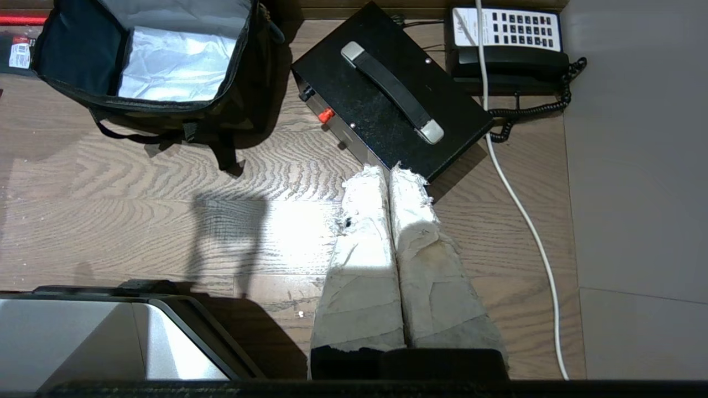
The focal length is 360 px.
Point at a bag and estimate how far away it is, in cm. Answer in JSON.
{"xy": [161, 62], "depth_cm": 69.3}
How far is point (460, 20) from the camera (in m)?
0.65
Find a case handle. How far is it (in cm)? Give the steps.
Position in the image: (355, 54)
Opposite edges: (347, 44), (440, 139)
Apparent size = √((440 - 347)² + (139 - 44)²) = 133 px
Actual size ≈ 20.1 cm
Depth = focal length × actual size / apparent size = 360 × 20.1 / 133 = 54.4 cm
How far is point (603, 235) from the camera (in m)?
0.57
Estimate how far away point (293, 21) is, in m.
0.71
